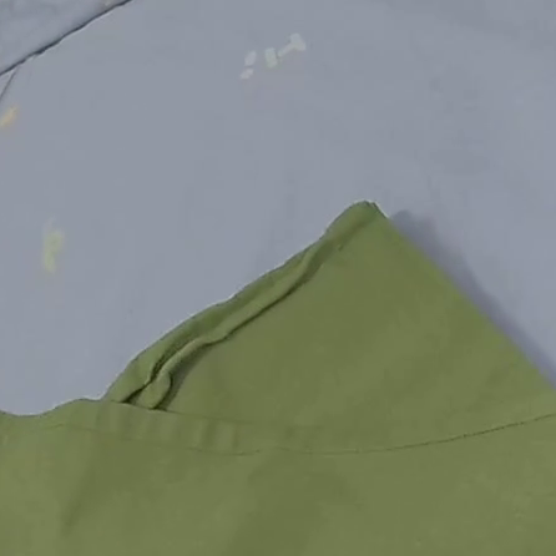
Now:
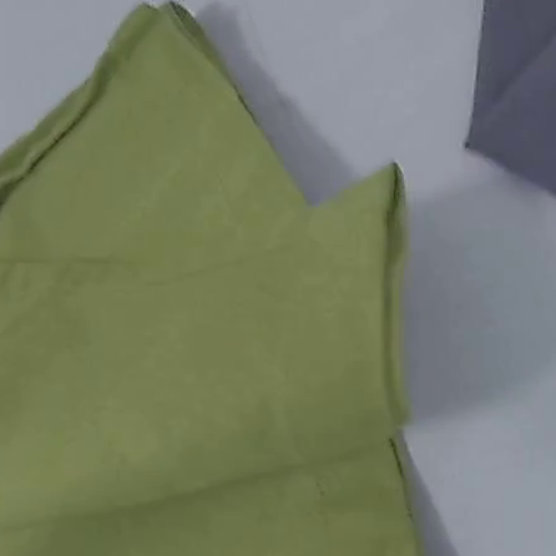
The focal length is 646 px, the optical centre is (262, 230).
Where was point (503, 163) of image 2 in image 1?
out of view
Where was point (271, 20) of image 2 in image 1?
[480, 254]
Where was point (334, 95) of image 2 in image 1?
[547, 330]
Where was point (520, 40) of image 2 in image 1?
out of view
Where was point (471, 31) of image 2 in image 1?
out of view
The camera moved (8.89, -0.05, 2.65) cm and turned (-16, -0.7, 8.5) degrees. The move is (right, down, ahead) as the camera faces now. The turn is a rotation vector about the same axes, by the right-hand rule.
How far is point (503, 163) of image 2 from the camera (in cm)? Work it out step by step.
Same point in image 1: out of view, so can't triangulate
Estimated depth ≈ 16.5 cm
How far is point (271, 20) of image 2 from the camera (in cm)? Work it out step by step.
Same point in image 1: (480, 254)
Lens distortion: too large to triangulate
Estimated depth ≈ 23.3 cm
